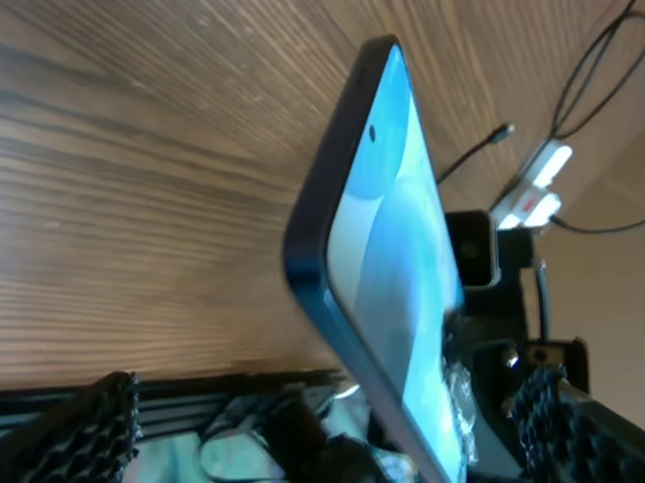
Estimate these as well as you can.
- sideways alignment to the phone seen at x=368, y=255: 1 centimetre to the right
